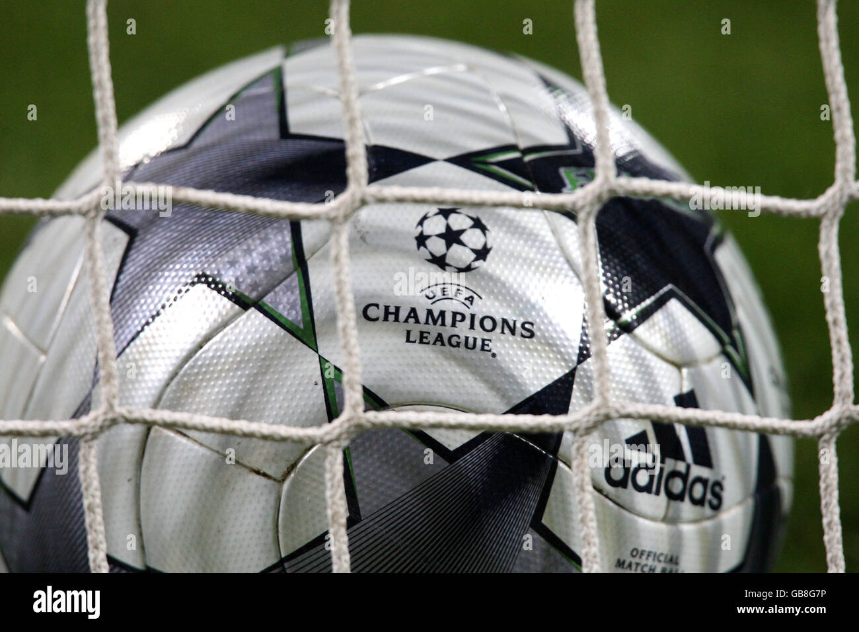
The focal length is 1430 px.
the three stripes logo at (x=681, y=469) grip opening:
1.2 in
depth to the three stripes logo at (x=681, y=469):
16.0 in
